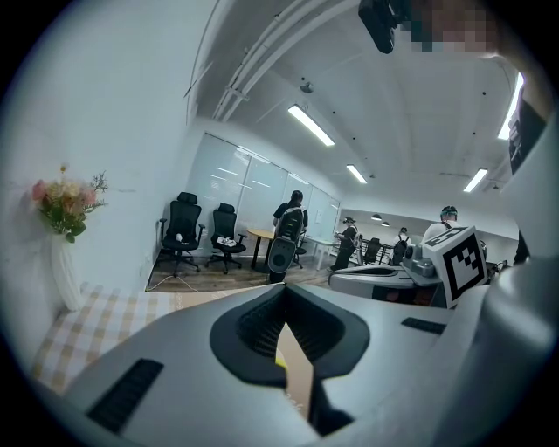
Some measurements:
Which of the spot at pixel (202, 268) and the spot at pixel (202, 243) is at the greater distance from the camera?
spot at pixel (202, 243)

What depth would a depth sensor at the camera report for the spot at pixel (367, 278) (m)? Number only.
0.13

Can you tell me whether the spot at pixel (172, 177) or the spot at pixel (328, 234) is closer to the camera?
spot at pixel (172, 177)

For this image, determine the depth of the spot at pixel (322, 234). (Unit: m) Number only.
4.52

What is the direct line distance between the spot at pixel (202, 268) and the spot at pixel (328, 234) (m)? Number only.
4.20

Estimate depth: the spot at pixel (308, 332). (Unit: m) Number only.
0.07

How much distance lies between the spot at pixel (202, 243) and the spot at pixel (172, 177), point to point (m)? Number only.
1.30

